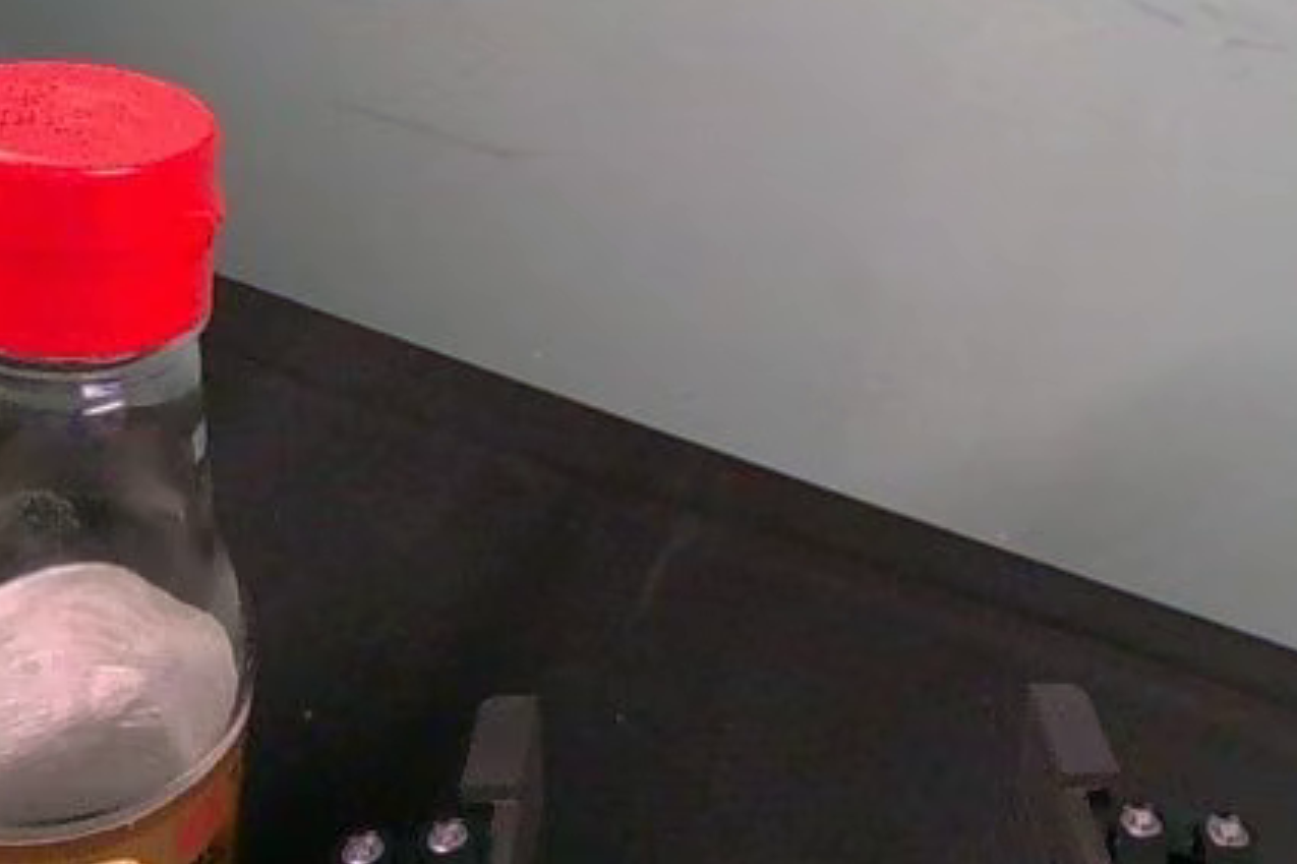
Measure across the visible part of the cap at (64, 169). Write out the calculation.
Actual size ≈ 3.4 cm
Opposite edges: (64, 62), (64, 358)
Apparent size = 358 - 62 = 296 px
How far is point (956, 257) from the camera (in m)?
0.674
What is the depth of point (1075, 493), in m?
0.719
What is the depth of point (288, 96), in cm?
72.7
